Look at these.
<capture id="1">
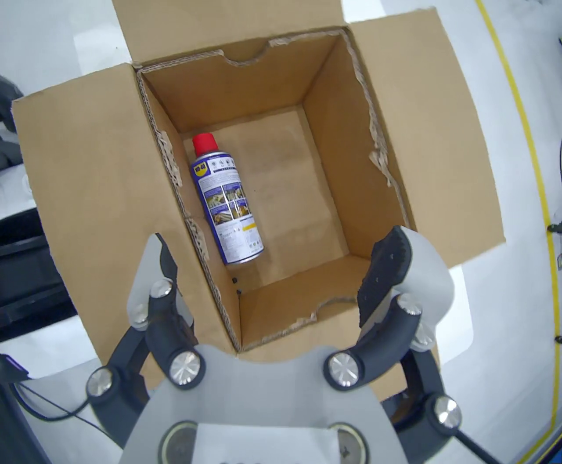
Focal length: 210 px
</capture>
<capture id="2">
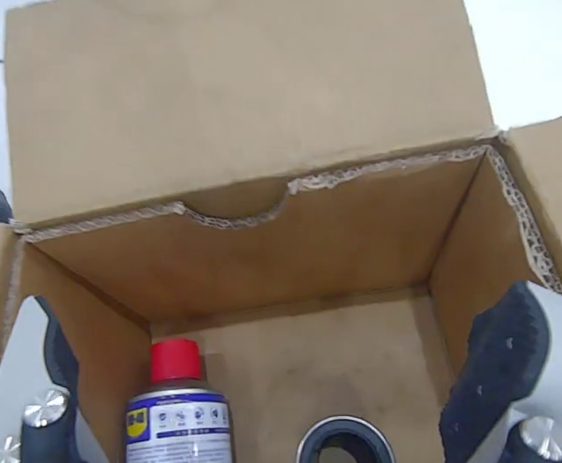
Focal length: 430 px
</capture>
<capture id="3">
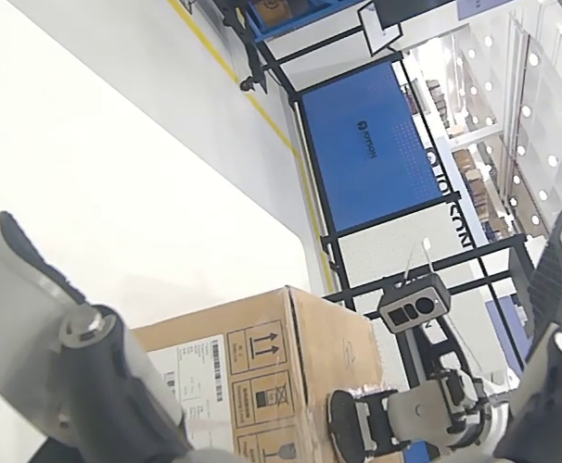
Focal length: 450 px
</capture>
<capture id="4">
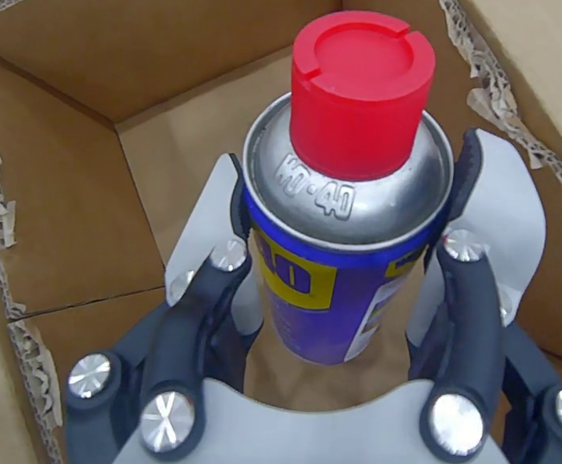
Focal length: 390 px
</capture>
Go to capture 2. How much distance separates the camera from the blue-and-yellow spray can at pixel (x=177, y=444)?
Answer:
approx. 225 mm
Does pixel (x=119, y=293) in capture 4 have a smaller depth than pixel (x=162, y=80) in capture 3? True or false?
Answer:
true
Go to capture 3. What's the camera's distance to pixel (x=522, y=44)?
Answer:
approx. 4591 mm
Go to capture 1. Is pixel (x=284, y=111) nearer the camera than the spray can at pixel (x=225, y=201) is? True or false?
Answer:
false
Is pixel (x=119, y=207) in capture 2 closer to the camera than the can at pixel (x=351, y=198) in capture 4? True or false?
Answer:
false
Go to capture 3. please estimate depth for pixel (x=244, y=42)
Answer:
approx. 3139 mm
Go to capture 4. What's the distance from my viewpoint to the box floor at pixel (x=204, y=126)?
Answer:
approx. 320 mm
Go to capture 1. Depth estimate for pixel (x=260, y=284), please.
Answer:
approx. 361 mm
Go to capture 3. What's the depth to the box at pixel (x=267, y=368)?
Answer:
approx. 347 mm
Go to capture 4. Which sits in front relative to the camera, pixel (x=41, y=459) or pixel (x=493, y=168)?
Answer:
pixel (x=493, y=168)
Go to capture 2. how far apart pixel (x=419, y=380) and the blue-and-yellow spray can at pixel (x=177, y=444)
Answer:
approx. 164 mm
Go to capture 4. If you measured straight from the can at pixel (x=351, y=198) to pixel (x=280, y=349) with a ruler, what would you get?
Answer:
approx. 233 mm
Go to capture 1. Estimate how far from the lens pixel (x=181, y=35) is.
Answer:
approx. 187 mm
